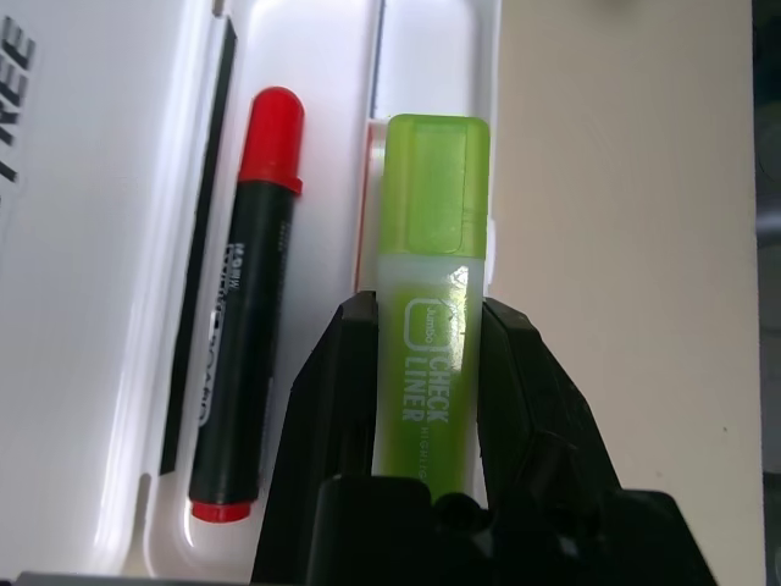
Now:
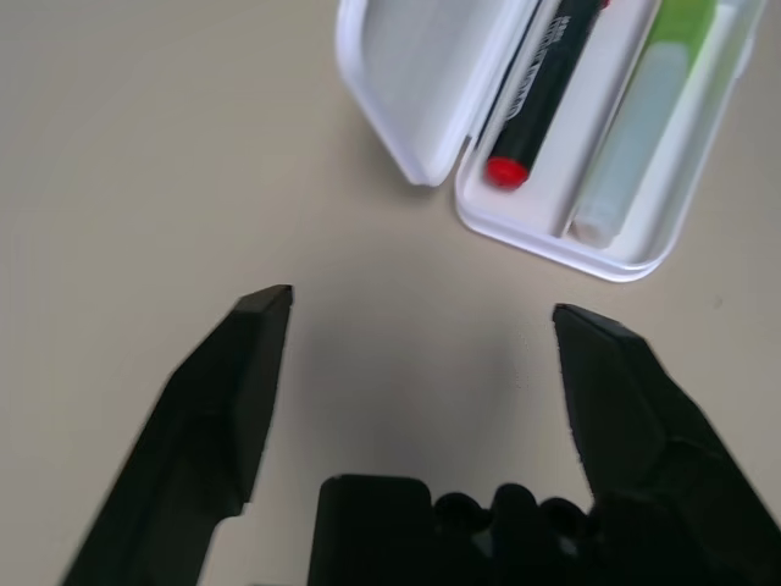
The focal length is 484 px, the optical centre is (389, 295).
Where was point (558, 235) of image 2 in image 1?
hidden
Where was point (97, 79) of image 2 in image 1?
out of view
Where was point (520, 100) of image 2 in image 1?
[207, 392]
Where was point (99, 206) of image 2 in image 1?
out of view
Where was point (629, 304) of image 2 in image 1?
out of view
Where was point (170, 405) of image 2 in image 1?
on the gripper
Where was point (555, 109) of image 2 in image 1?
[263, 387]
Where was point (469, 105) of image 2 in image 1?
[128, 432]
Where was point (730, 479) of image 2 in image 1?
on the gripper
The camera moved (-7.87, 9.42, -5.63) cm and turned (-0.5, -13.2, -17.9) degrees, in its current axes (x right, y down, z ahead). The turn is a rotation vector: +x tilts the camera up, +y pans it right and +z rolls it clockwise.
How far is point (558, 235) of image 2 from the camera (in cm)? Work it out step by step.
Same point in image 1: hidden, so can't triangulate
Depth by eye ≈ 19.4 cm
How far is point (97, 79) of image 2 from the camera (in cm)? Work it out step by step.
Same point in image 1: out of view, so can't triangulate
Depth by eye ≈ 26.4 cm
